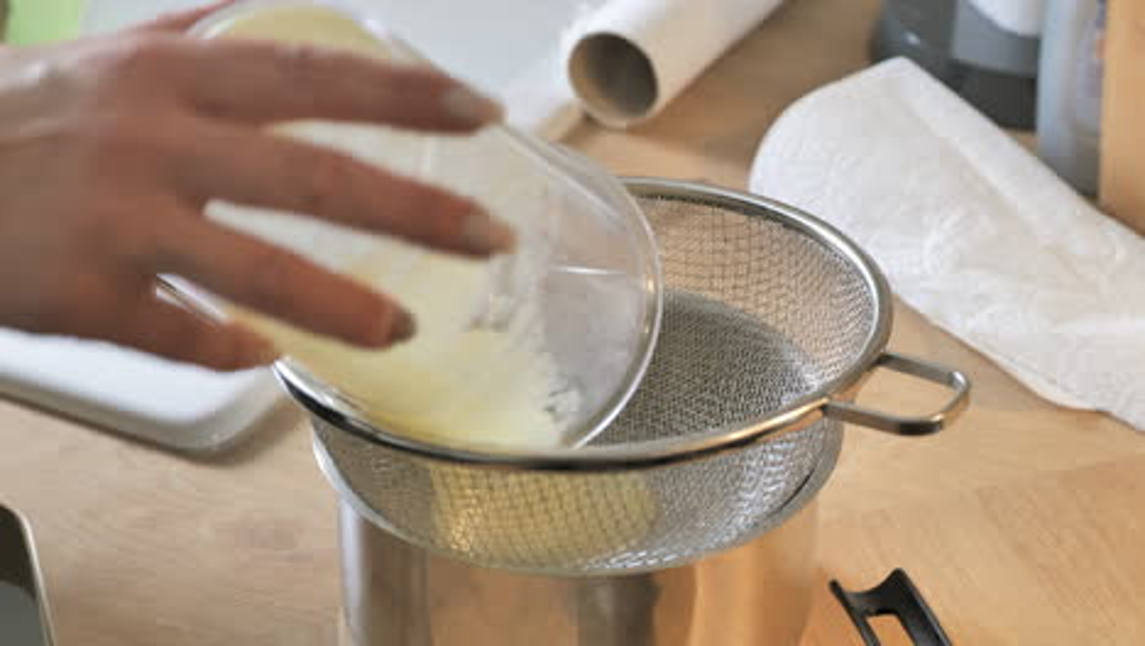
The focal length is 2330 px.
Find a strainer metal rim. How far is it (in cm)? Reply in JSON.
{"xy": [661, 446], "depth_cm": 70.8}
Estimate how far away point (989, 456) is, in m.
0.971
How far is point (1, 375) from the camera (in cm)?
100.6
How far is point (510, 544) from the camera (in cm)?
76.0
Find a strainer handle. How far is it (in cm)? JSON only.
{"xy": [908, 422], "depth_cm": 73.4}
